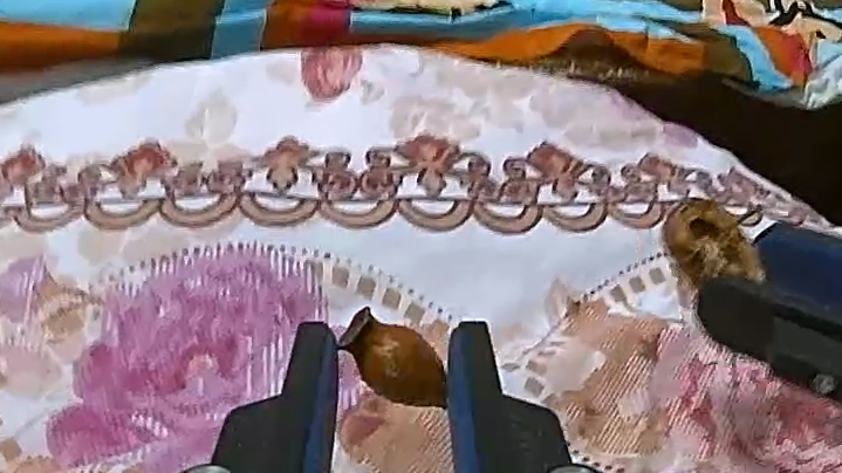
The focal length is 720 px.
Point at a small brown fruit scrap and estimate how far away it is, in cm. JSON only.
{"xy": [392, 360], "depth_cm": 12.5}
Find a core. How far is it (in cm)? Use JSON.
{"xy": [713, 239], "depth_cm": 15.9}
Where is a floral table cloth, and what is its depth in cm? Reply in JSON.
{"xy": [165, 266], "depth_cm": 19.7}
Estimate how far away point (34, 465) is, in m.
0.141
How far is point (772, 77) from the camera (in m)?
0.704
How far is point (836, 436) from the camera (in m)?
0.166
